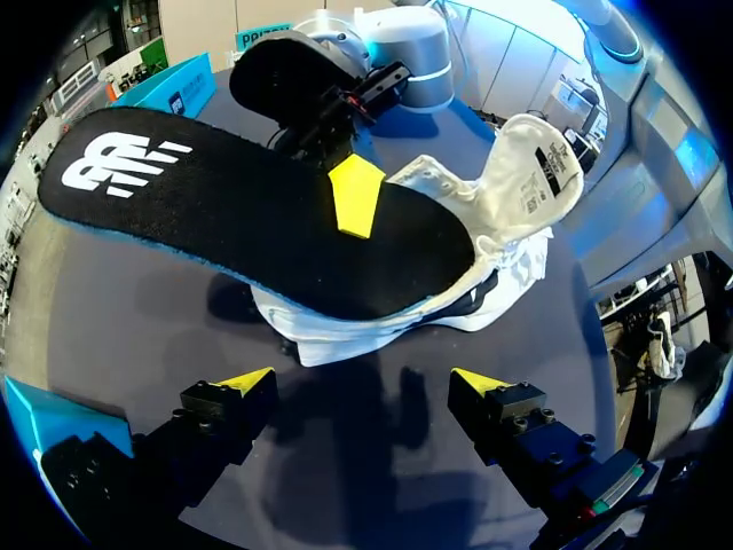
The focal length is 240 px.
Query: At what distance from the camera does the surface at (x=518, y=408) appear?
Result: about 62 mm
Query: Report the depth value at the surface at (x=222, y=248).
Result: about 75 mm
Query: Tell me which of the surface at (x=242, y=249) and the surface at (x=401, y=220) is more distant from the lens.
Result: the surface at (x=401, y=220)
Query: How far away does the surface at (x=244, y=199) sit from the point where this was shot?
Result: about 83 mm
Query: Estimate depth: the surface at (x=466, y=314).
Result: about 186 mm
Query: Please give distance of the surface at (x=401, y=220) from the surface at (x=466, y=314).
Result: about 103 mm
Query: distance from camera to the surface at (x=397, y=268)?
Result: about 127 mm
